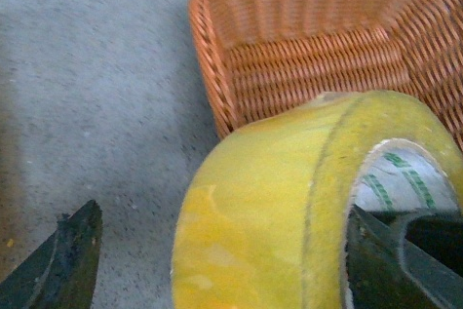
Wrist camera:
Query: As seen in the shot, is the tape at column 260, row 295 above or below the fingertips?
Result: Below
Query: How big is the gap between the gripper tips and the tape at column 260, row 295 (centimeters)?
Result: Approx. 2.4cm
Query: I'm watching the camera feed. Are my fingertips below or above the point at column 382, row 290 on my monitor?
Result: Above
